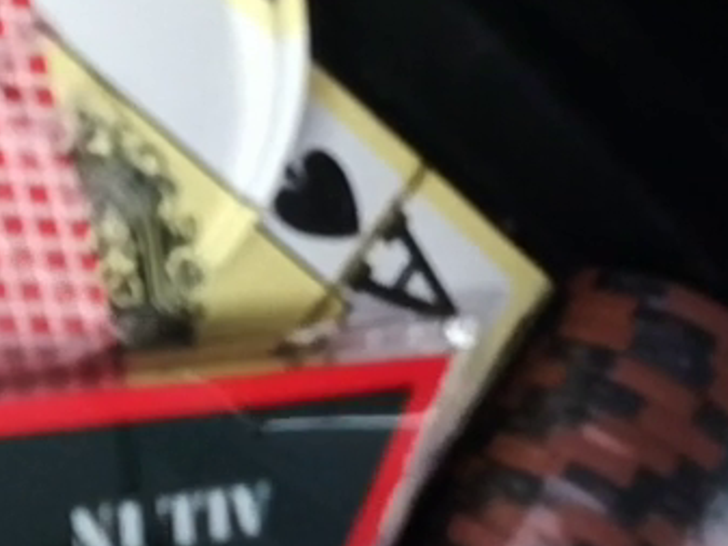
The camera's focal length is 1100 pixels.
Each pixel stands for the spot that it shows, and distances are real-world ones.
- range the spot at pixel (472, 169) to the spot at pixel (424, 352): 24 millimeters
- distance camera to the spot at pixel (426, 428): 110 millimeters
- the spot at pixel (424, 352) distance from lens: 110 millimeters
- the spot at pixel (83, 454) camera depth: 94 millimeters
